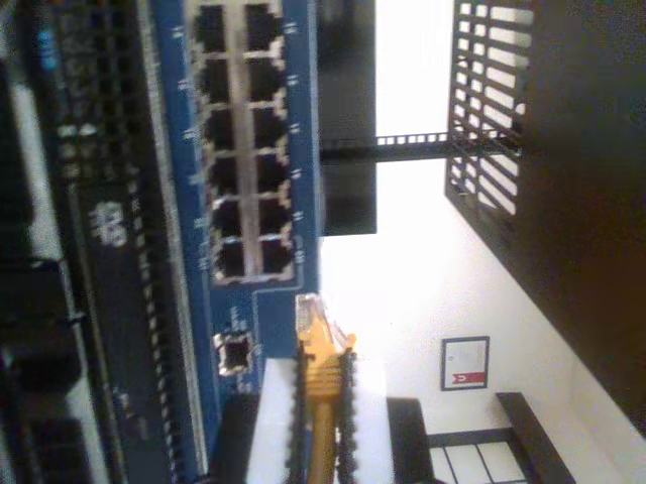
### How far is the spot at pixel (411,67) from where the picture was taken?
2.52 m.

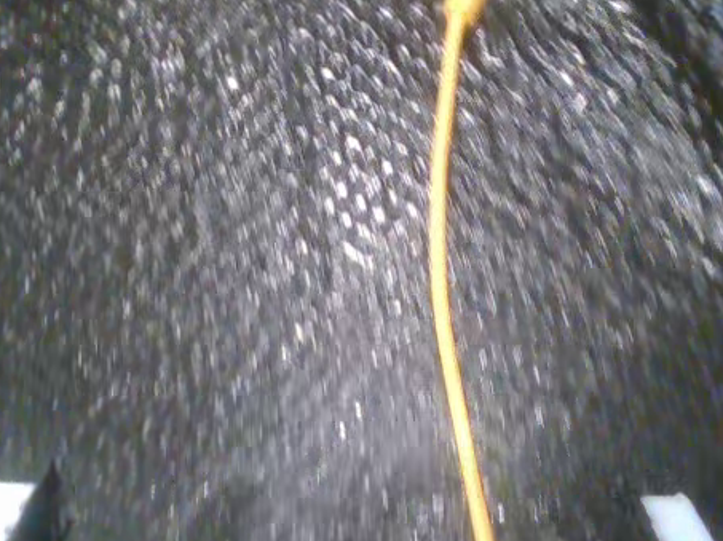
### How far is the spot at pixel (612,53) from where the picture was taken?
0.39 m.

